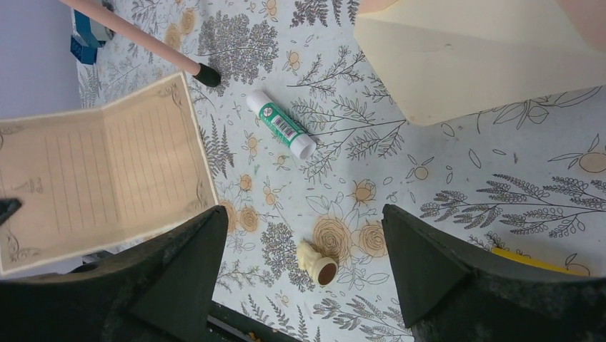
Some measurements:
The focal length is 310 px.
the letter at [94, 178] left/right from fingers (inches; use signs: + is right): -10.1
gripper advance to level with the letter at [94, 178] (inches): 6.0
